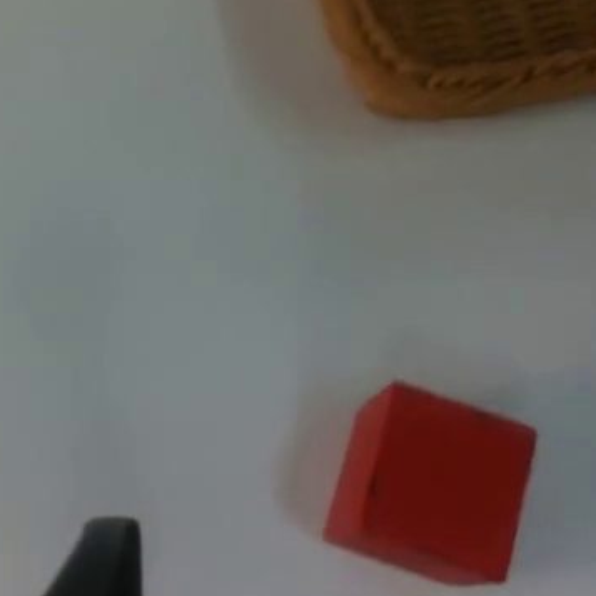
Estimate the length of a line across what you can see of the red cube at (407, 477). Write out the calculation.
Real size ≈ 6.3 cm
Endpoints: (342, 459), (522, 511)
Apparent size = √((522 − 342)² + (511 − 459)²) = 187 px
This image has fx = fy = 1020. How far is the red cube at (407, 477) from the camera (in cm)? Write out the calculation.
Depth = focal length × real size ÷ apparent size = 1020 × 6.3 ÷ 187 = 34.4 cm
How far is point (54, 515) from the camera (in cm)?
35.5
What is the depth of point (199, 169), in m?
0.40
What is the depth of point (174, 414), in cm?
36.9
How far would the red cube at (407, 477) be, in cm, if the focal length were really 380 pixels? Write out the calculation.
Depth = focal length × real size ÷ apparent size = 380 × 6.3 ÷ 187 = 12.8 cm
